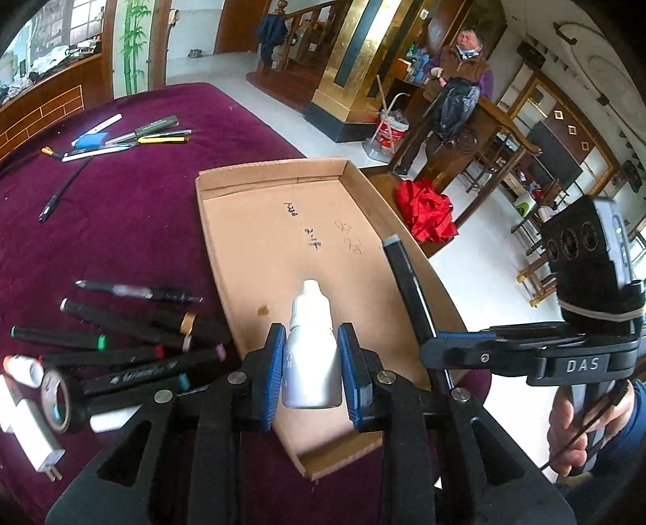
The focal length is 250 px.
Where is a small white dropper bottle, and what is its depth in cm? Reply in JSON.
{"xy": [311, 355], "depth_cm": 9.8}
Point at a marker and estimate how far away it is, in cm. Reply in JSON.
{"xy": [407, 282], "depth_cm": 14.2}
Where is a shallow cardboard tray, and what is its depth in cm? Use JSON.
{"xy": [282, 242], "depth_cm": 26.5}
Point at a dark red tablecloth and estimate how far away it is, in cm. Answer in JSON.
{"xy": [121, 222], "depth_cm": 22.7}
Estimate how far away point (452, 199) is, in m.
2.144
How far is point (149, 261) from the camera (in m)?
0.216
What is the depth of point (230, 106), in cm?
42.5
